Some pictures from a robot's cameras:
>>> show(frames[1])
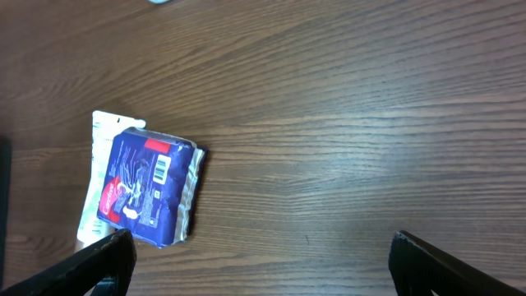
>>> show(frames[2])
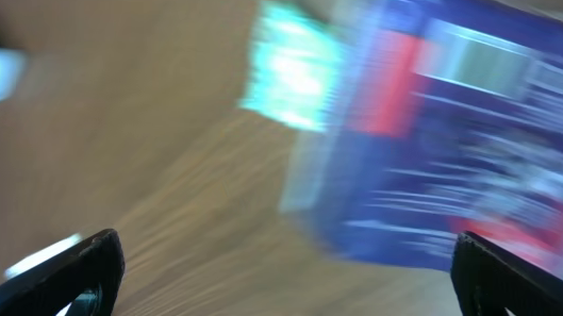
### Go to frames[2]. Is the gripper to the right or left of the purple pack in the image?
left

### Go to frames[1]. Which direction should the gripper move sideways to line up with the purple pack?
left

